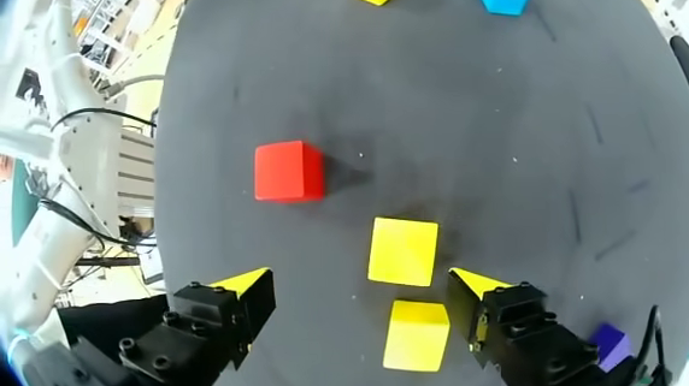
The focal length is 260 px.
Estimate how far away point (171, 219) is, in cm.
17.5
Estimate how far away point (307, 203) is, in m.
0.15
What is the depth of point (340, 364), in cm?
13.8
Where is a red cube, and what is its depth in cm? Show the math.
Pixel: (287, 166)
Edge pixels: (289, 142), (289, 201)
Apparent size = 201 − 142 = 59 px
Physical size ≈ 3.1 cm
Depth = focal length × physical size / apparent size = 260 × 3.1 / 59 = 13.7 cm
